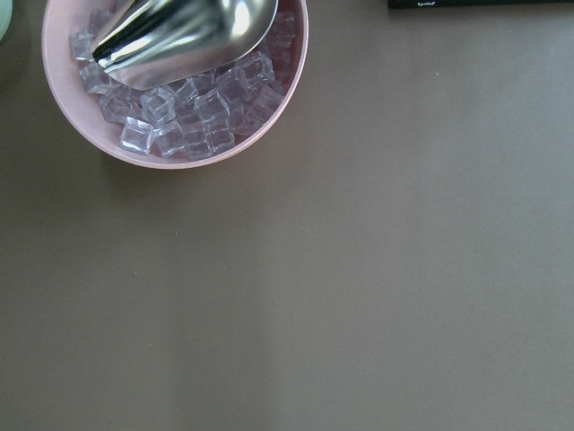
Compared with the point at (9, 169), is the pink ice bowl @ (179, 89) closer to the camera? (Y/N)
Y.

Estimate the real-world distance between the point at (259, 401) and the pink ice bowl @ (179, 89). Measure in cm.
29.4

Tell me how far into the scene the point at (259, 401) sits, measured from the camera. Measure in cm.
39.6

Distance from camera to the point at (470, 66): does it exceed 20 cm? (Y/N)
Y.

Quick check: how far is the point at (470, 66) from the point at (9, 169)? Measure in cm.
46.5

From the camera's point of view, which is nearer: the point at (390, 406) or the point at (120, 153)?
point at (120, 153)

Distance of the point at (437, 112) from the lens? Measure in cm.
39.9

How far away does the point at (231, 131) sit from the point where this was shot? Measure in cm.
34.9

